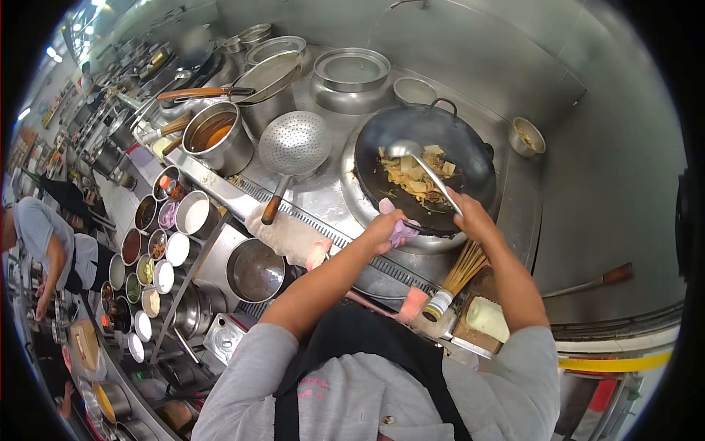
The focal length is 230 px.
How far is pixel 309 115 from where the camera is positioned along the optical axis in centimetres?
73.4

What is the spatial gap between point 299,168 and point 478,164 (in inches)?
23.37

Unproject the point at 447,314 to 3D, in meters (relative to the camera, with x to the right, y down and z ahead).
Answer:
(0.282, 0.254, 0.564)

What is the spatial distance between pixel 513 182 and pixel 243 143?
1.035 metres

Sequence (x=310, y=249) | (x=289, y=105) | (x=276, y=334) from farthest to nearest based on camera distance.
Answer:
(x=289, y=105)
(x=310, y=249)
(x=276, y=334)

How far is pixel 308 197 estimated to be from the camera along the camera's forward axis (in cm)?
73.8

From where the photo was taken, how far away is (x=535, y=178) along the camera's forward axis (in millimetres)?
700

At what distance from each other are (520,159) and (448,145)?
0.398 m

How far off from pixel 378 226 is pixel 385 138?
0.321 meters

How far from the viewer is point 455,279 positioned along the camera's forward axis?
56.6cm

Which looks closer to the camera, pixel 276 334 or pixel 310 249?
pixel 276 334

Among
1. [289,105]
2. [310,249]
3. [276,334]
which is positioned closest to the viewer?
[276,334]

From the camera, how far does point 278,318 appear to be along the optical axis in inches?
12.86

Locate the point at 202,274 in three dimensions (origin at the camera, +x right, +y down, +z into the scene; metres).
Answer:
(-0.890, 0.301, 1.152)

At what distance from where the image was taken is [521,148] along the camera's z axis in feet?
2.334

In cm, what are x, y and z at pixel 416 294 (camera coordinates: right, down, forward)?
(18.5, 18.5, 57.3)

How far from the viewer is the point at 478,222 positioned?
1.366 feet

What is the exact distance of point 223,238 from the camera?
49.38 inches

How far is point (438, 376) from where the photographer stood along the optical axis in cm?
21.4

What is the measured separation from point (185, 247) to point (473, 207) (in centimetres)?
83.1

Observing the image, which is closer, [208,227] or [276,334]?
[276,334]

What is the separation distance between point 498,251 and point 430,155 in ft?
1.391
